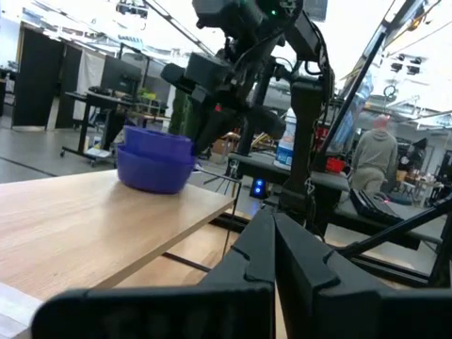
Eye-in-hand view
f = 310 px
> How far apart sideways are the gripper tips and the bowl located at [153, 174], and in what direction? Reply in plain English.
I need to move sideways to line up with the bowl located at [153, 174], and the move is 14.6 cm to the left.
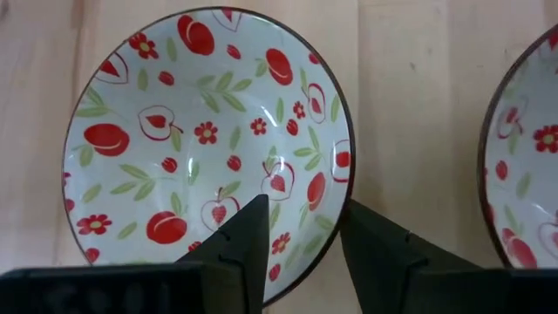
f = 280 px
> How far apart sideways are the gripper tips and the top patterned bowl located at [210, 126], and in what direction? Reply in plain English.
I need to move sideways to line up with the top patterned bowl located at [210, 126], and the move is 5.1 cm to the left.
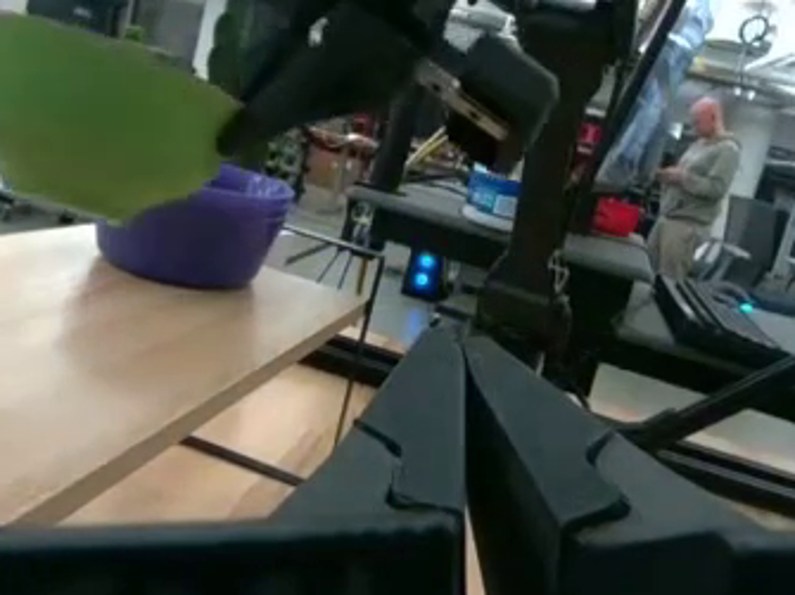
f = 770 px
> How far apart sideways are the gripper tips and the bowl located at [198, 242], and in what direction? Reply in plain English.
I need to move sideways to line up with the bowl located at [198, 242], and the move is 12.5 cm to the left.
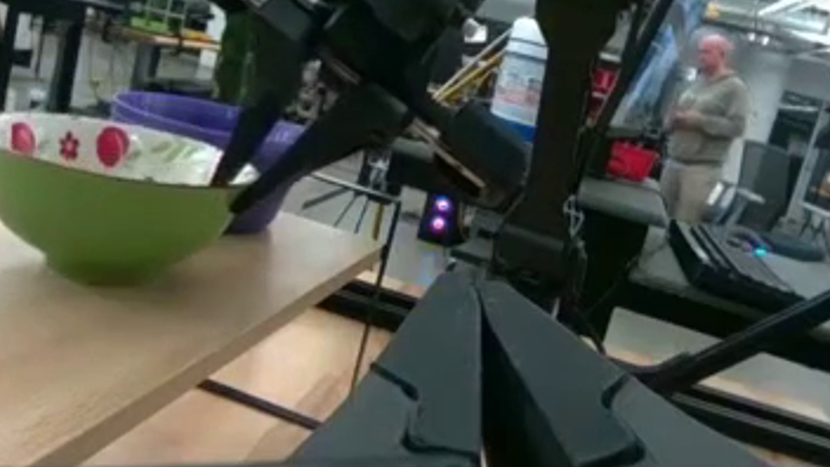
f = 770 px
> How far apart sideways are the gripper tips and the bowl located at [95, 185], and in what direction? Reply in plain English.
I need to move sideways to line up with the bowl located at [95, 185], and the move is 13.5 cm to the left.
